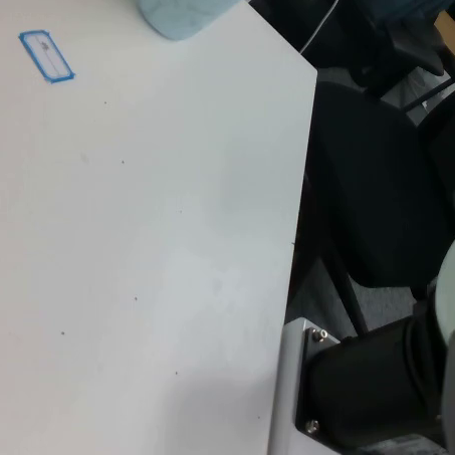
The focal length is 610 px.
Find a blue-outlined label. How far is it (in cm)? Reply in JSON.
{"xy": [46, 54], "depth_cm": 42.0}
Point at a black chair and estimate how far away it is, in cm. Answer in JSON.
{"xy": [374, 205], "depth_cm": 127.2}
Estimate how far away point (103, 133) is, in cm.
42.7
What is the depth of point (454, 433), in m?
0.11
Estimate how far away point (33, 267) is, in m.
0.34
